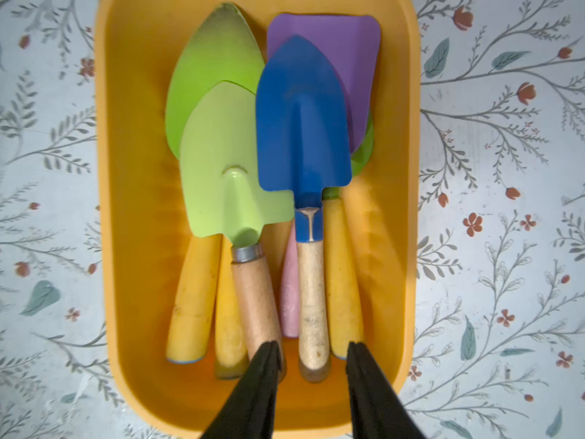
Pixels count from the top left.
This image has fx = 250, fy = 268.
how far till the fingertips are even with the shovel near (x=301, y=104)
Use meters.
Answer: 0.100 meters.
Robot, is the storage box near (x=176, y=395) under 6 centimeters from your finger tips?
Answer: No.
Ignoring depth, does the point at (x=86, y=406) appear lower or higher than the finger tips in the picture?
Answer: Lower.
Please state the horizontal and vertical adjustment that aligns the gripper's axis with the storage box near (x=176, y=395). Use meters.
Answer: Left: 0.084 meters, down: 0.069 meters.
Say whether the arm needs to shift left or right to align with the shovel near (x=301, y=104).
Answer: Left.
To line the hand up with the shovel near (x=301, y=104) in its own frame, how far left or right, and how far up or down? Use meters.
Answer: Left: 0.010 meters, up: 0.077 meters.
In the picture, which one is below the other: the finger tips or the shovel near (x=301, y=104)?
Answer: The finger tips.
